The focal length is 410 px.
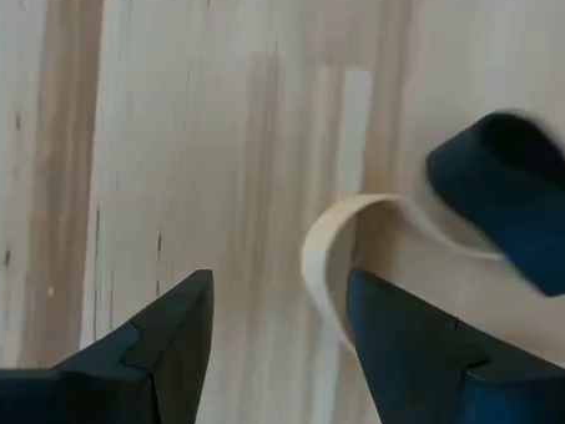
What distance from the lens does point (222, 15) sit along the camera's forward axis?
128mm

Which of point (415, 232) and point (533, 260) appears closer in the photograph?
point (533, 260)

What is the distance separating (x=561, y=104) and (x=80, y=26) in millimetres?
162

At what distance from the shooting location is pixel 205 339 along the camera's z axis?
9.1cm

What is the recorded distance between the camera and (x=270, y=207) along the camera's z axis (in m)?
0.14

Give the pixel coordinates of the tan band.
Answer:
(347, 241)

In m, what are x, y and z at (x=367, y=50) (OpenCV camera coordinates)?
(0.027, -0.053, 0.136)

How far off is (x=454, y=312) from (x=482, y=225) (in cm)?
3.7

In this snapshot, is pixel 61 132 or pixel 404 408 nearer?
pixel 404 408

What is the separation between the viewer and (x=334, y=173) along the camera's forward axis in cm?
13.7

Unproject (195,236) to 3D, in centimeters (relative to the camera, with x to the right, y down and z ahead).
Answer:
(-2.9, 0.8, 13.2)

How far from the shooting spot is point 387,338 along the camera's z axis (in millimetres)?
84

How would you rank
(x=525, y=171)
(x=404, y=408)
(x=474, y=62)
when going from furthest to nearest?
(x=474, y=62) → (x=525, y=171) → (x=404, y=408)

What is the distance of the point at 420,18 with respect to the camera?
0.452ft

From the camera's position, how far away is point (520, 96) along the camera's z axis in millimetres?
145

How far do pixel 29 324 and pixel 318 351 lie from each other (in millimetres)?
98

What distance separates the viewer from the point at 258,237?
13.5 centimetres

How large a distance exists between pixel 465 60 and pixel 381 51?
0.03m
